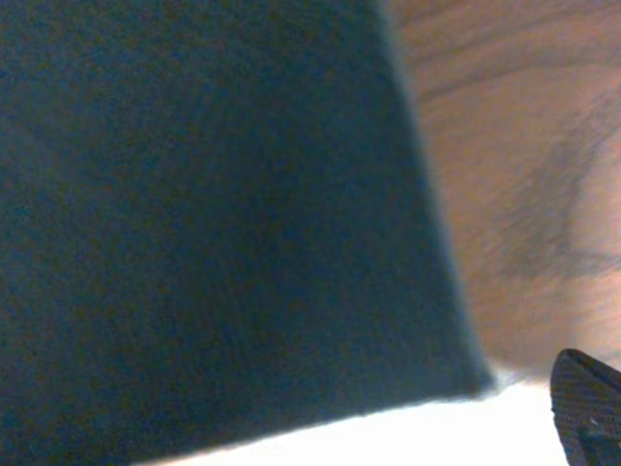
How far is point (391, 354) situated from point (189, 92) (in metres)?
0.090

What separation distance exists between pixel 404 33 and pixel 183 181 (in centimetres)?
7.1

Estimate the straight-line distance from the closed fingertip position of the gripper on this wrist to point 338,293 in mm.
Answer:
28

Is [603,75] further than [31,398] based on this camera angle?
No

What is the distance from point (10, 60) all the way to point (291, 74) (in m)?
0.078

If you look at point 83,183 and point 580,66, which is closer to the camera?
point 580,66

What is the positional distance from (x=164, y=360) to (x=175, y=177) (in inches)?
2.07

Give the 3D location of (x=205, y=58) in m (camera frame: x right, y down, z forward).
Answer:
(-0.028, -0.047, 0.114)

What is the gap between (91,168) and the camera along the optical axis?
12.1 centimetres

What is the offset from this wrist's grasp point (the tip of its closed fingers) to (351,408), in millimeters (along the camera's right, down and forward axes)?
(5, 15, 24)

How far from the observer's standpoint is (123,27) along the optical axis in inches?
4.56

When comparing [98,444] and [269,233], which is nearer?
[98,444]

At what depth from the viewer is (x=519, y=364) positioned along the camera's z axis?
0.111 m

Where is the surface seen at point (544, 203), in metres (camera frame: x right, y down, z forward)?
(0.062, -0.008, 0.106)

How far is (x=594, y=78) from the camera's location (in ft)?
0.333

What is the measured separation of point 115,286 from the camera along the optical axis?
12.4 centimetres

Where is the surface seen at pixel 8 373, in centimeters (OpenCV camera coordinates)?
(-9.0, 4.2, 13.1)

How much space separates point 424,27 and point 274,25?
39 mm

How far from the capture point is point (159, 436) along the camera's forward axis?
5.01 inches

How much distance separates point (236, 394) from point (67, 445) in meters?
0.053

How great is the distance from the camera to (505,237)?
0.355 ft

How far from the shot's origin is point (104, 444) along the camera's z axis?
0.088m

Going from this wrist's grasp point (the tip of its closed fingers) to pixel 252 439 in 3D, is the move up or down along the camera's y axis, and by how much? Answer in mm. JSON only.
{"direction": "down", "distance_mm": 26}

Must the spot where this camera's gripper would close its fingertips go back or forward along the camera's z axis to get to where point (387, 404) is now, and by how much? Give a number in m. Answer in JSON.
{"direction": "forward", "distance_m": 0.022}

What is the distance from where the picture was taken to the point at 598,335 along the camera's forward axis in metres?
0.107
